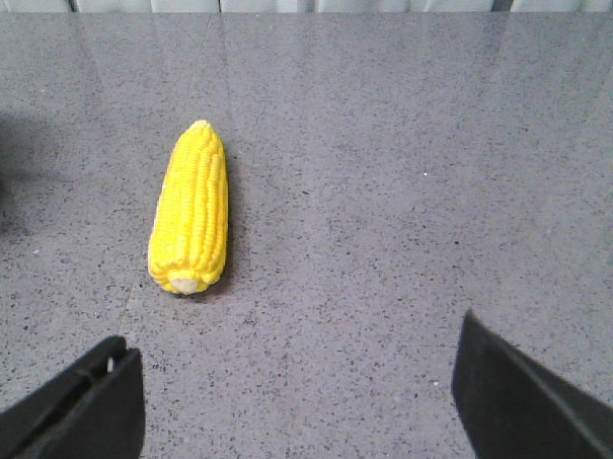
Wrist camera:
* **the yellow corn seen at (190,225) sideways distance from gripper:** Left 2.7 inches
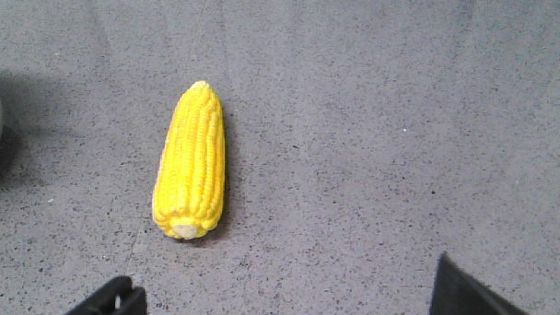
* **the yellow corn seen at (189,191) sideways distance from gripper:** Left 2.6 inches
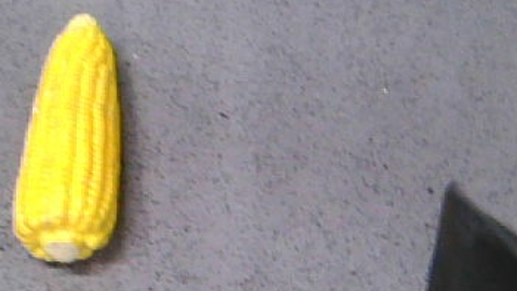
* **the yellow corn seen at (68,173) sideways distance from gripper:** Left 2.4 inches
